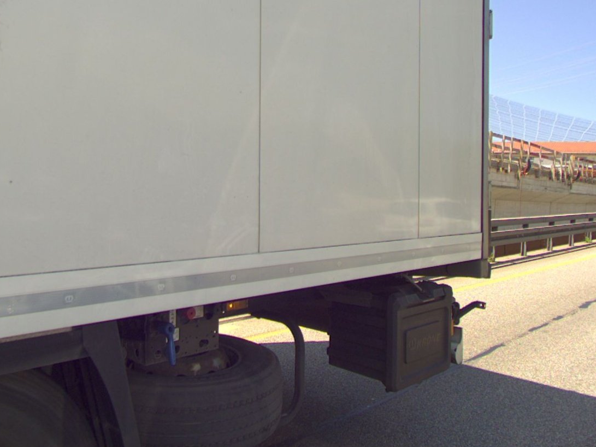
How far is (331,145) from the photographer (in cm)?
241

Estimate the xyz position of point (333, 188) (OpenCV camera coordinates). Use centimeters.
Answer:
(14, -14, 231)

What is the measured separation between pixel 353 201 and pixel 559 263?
38.7 ft

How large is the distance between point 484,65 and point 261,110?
224 cm

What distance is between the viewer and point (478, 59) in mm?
3453

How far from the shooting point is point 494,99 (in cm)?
359

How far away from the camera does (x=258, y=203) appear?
6.80 feet

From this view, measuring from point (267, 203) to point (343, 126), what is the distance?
583mm

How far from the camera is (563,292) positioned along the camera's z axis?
30.4ft

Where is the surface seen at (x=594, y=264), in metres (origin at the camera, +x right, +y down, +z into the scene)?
(6.28, 0.81, 13.08)

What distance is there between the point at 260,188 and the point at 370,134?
99 centimetres

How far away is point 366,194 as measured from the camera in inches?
102

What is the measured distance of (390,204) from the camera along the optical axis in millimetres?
2769

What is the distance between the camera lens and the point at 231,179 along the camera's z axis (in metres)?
1.68

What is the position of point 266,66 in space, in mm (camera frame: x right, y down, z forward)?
(-103, -494, 1764)

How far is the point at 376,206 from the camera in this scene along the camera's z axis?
2694 mm

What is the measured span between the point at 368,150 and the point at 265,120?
90 cm

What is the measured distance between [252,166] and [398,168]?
124 centimetres
